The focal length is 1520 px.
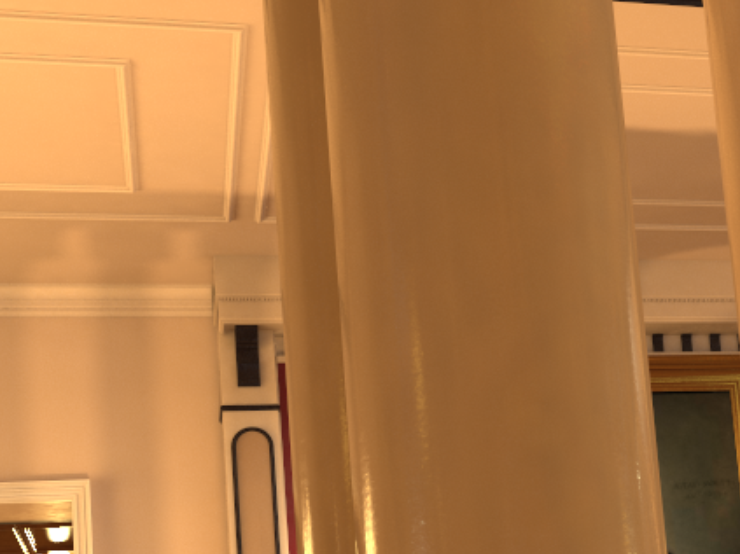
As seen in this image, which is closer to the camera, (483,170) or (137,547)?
(483,170)

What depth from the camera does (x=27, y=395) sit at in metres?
11.0

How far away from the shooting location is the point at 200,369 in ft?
36.7

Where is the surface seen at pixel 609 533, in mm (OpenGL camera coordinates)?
(248, -265, -1587)

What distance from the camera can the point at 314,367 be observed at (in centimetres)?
255

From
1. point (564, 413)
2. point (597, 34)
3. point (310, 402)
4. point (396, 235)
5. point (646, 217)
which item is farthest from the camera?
point (646, 217)

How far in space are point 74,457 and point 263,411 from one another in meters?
1.28

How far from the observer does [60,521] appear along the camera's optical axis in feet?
37.0

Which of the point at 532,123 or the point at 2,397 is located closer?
the point at 532,123

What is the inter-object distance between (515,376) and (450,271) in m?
0.14

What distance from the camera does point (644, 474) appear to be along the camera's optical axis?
166 cm

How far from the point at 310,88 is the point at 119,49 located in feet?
19.0

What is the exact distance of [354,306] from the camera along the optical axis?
176cm

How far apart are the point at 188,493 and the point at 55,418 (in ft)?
3.25

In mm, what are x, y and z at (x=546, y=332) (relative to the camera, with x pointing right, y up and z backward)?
(184, -56, -1646)

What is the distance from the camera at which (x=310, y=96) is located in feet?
8.84

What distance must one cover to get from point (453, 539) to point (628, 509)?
0.19 metres

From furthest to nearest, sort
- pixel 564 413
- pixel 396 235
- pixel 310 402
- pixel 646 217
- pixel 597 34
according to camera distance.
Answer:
pixel 646 217, pixel 310 402, pixel 597 34, pixel 396 235, pixel 564 413

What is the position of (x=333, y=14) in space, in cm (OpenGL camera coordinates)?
(-4, 29, -188)

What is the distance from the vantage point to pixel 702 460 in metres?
11.1

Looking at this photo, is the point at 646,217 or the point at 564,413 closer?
the point at 564,413

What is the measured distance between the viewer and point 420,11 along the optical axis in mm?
1789

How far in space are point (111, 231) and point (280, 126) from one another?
25.6 feet
